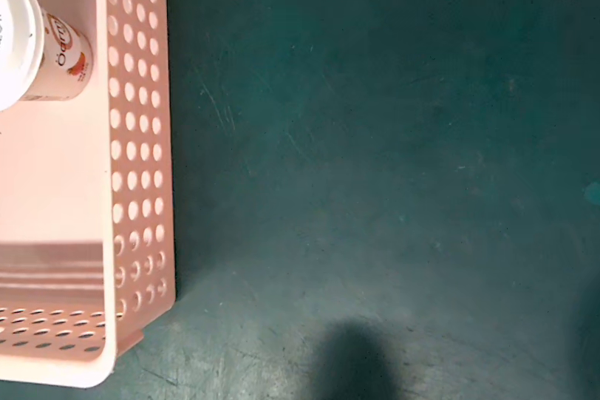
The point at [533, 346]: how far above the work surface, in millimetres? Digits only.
0
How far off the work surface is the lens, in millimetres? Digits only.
284
